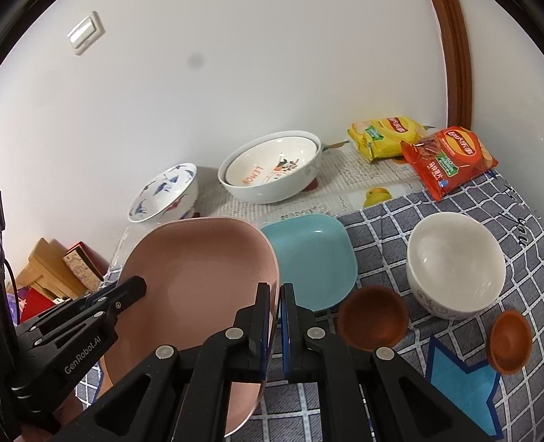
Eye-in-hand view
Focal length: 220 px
**Question:** How much is the distance from the spot at pixel (97, 325) to the spot at pixel (458, 209)? (Unit: centimetres) Digits only.
**Answer:** 42.9

**Question:** How much is the distance from the spot at pixel (147, 325) to the spot at pixel (309, 252)? (Unit: centimetres) Digits only.
**Answer:** 21.9

**Question:** How much is the distance from the spot at pixel (392, 332) to the spot at pixel (287, 352)? (Unit: centimetres) Digits only.
**Answer:** 16.1

**Question:** Given the spot at pixel (458, 209) and the spot at pixel (147, 325), return the one closer to the camera.
**Answer:** spot at pixel (147, 325)

**Question:** Under 6.3 cm from the camera, the spot at pixel (97, 325)? Reply YES or NO.
**Answer:** NO

**Question:** How far is the spot at pixel (392, 332) from where the picture was taken? (Unit: centimetres) Digits only.
**Answer:** 17.0

**Question:** Give me the difference in range between the spot at pixel (424, 285) and the spot at pixel (287, 352), the first being farther. (Unit: centimetres) Digits only.
**Answer:** 12.7

**Question:** Say the depth of the spot at pixel (309, 252). (Unit: centimetres) Digits only.
**Answer:** 29.5

